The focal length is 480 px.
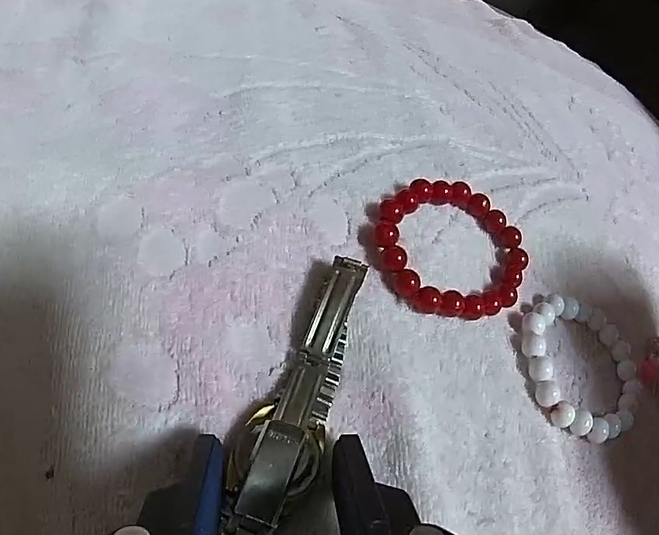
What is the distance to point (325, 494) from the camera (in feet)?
0.383

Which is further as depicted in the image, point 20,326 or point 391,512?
point 20,326

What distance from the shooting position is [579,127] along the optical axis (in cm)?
32.9

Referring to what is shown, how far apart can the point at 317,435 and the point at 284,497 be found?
0.020m

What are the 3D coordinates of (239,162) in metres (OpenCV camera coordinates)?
(-0.033, -0.041, 0.178)

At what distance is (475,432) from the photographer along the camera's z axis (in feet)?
0.462

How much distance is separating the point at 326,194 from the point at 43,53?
16.9 cm

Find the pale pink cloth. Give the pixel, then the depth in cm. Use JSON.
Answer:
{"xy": [41, 183], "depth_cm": 14.7}

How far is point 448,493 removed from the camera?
126 mm

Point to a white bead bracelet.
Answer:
[576, 369]

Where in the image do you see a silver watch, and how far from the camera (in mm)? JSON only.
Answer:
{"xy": [283, 440], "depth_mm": 116}

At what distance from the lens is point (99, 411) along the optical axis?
0.112 meters

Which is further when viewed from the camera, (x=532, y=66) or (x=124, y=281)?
(x=532, y=66)

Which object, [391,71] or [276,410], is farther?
[391,71]

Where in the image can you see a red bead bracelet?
(451, 249)

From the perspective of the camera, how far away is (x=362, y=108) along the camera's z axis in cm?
22.8

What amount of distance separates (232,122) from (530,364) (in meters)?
0.151

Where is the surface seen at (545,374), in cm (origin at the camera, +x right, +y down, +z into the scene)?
(7.9, 3.6, 15.7)

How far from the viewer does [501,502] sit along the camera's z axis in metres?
0.129

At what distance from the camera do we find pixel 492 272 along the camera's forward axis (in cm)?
18.1

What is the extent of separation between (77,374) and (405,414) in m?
0.096
